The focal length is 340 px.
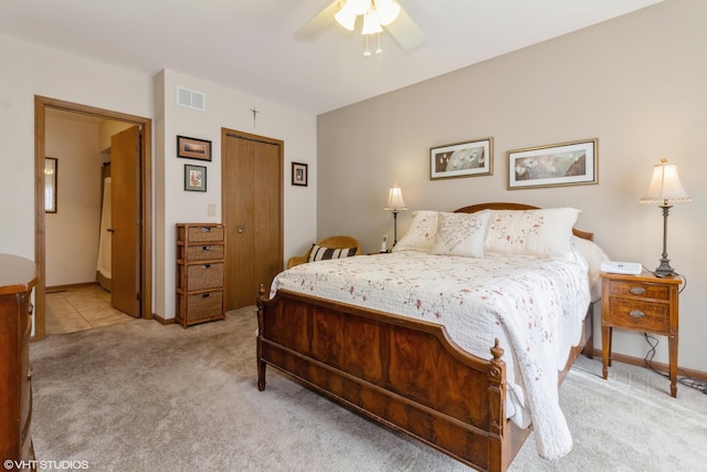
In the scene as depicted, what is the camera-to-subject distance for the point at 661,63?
2.43 m

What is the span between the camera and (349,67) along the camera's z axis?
134 inches

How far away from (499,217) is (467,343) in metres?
1.82

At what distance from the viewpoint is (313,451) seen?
1592mm

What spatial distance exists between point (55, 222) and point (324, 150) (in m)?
4.26

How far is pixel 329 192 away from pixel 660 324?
12.1 ft

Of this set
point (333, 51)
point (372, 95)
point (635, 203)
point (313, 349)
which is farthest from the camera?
point (372, 95)

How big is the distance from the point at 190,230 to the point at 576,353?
11.2 feet

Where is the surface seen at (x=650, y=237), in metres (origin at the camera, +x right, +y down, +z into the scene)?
(2.18, 0.01, 2.50)

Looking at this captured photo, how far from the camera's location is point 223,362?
103 inches

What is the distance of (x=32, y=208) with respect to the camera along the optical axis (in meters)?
3.02

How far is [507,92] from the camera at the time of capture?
10.3 feet

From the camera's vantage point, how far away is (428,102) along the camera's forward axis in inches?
146

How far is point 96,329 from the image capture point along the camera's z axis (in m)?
3.37

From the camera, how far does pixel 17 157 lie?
294cm

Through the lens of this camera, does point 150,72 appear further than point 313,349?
Yes

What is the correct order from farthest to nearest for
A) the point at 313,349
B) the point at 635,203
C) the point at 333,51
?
the point at 333,51 → the point at 635,203 → the point at 313,349

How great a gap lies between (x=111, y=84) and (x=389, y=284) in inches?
143

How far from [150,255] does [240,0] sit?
268 cm

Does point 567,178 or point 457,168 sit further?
point 457,168

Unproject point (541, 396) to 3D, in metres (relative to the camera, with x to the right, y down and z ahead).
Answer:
(0.68, 0.58, 1.22)

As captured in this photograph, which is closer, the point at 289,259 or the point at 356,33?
the point at 356,33

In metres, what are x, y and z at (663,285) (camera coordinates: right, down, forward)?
(1.92, 0.31, 2.10)
